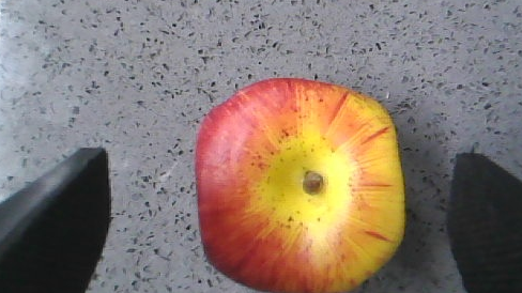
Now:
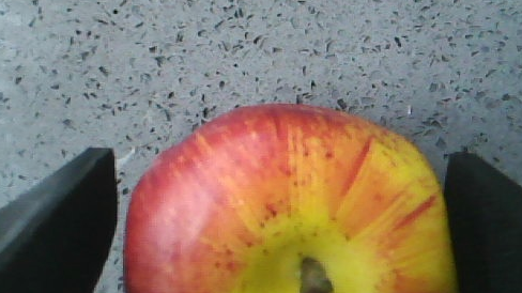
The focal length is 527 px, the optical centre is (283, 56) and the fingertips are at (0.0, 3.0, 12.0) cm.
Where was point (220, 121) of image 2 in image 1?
[253, 84]
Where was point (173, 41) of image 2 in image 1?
[215, 45]
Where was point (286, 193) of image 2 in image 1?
[294, 122]
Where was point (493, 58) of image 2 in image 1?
[450, 58]
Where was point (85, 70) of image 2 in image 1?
[152, 65]
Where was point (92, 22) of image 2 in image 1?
[158, 33]
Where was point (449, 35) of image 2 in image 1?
[416, 41]
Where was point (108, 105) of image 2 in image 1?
[169, 91]
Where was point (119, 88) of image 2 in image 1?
[176, 79]
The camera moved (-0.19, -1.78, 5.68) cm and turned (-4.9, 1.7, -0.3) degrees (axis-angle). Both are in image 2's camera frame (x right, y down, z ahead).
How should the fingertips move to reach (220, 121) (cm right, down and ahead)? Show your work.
In image 1: (253, 84)
Lens distortion: small
With the camera's turn undone = (253, 84) rotated by (4.9, -1.7, 0.3) degrees = (237, 39)
Parallax in y = 39 - 121 = -82 px
Pixels from centre = 39 - 56 = -17 px
Depth = (focal length * move down - pixels from centre * move ahead) / parallax = (527 * (-1.78) - (-17) * 5.68) / (-82) = (-938.06 - (-96.56)) / (-82) = -841.5 / (-82) = 10.3 cm
Right of the camera = (x - centre x) * depth / focal length = (220 - 283) * 10.3 / 527 = -1.2 cm
Down from the camera = (y - centre y) * depth / focal length = (121 - 56) * 10.3 / 527 = 1.3 cm
Offset = (right, down, depth) - fingertips = (-1.2, 1.3, 10.3) - (0.0, 3.0, 12.0) = (-1.2, -1.7, -1.7) cm
Between the fingers? no
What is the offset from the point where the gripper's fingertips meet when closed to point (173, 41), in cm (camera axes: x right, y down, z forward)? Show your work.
In image 1: (215, 45)
Lens distortion: small
With the camera's turn undone = (215, 45) rotated by (4.9, -1.7, 0.3) degrees = (199, -1)
Parallax in y = -1 - 41 = -42 px
Pixels from centre = -1 - 56 = -57 px
Depth = (focal length * move down - pixels from centre * move ahead) / parallax = (527 * (-1.78) - (-57) * 5.68) / (-42) = (-938.06 - (-323.76)) / (-42) = -614.3 / (-42) = 14.6 cm
Right of the camera = (x - centre x) * depth / focal length = (173 - 283) * 14.6 / 527 = -3.0 cm
Down from the camera = (y - centre y) * depth / focal length = (41 - 56) * 14.6 / 527 = -0.4 cm
Offset = (right, down, depth) - fingertips = (-3.0, -0.4, 14.6) - (0.0, 3.0, 12.0) = (-3.0, -3.4, 2.6) cm
Between the fingers? no
